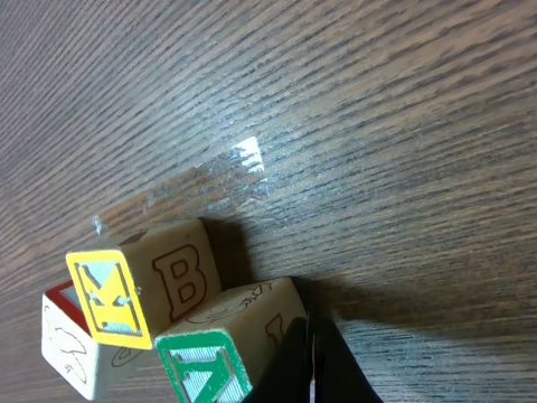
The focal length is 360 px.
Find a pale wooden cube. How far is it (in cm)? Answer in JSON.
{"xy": [218, 347], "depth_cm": 8.7}
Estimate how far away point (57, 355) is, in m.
0.13
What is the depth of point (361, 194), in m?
0.09
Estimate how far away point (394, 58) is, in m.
0.08
